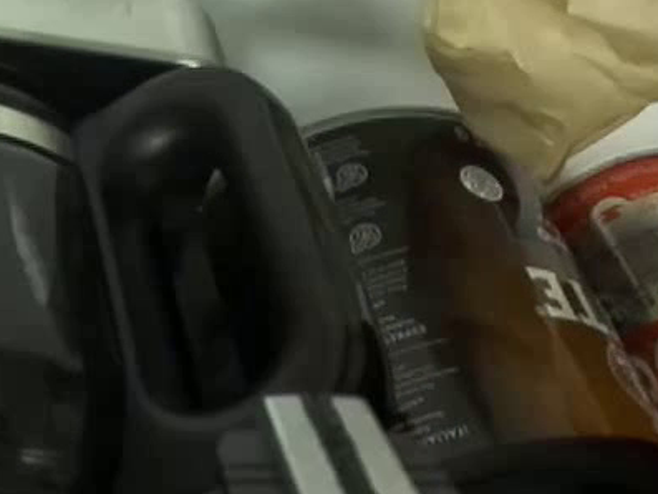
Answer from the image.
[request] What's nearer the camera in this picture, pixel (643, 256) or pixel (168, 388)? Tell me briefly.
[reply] Pixel (168, 388) is closer.
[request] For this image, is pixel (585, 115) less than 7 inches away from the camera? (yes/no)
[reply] No
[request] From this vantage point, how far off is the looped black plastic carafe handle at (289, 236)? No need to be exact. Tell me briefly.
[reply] It's 12 inches away.
